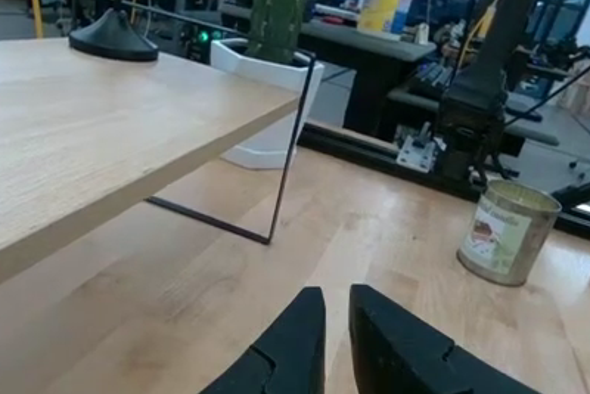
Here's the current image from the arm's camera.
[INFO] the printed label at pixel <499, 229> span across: 5cm.
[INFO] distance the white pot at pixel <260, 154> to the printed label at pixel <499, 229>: 30cm.
